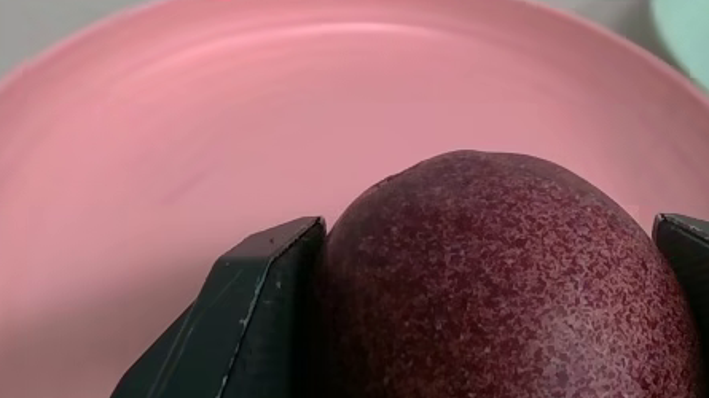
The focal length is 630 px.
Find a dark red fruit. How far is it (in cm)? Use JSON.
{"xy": [507, 387], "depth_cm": 6.8}
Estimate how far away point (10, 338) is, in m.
0.126
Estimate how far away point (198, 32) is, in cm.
21.6
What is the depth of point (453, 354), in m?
0.070
